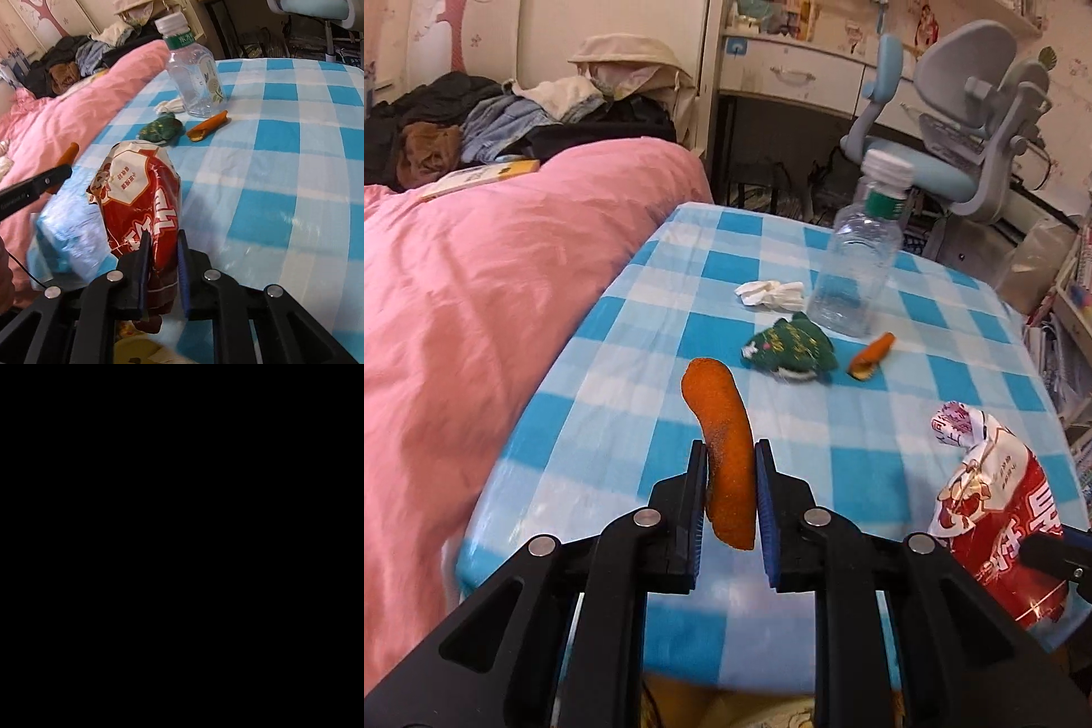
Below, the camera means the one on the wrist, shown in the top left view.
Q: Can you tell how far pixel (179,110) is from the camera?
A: It's roughly 33 cm from the lens.
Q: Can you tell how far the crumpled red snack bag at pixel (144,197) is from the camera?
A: It's roughly 12 cm from the lens.
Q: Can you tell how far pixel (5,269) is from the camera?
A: It's roughly 13 cm from the lens.
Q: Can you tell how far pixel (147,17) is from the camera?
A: It's roughly 72 cm from the lens.
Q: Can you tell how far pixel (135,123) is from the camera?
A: It's roughly 36 cm from the lens.
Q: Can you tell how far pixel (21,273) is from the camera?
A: It's roughly 26 cm from the lens.
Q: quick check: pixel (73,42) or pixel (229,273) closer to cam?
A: Pixel (229,273), it seems.
